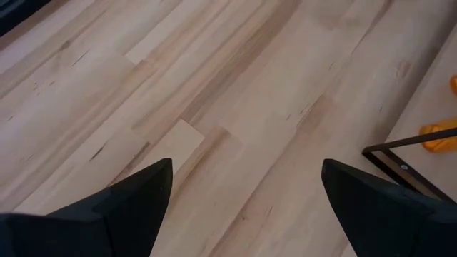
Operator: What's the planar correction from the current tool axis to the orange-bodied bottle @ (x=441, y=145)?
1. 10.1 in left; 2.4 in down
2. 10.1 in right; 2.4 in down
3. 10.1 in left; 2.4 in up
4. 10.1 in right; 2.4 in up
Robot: 2
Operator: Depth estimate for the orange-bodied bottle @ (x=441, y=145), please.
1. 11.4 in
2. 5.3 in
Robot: 1
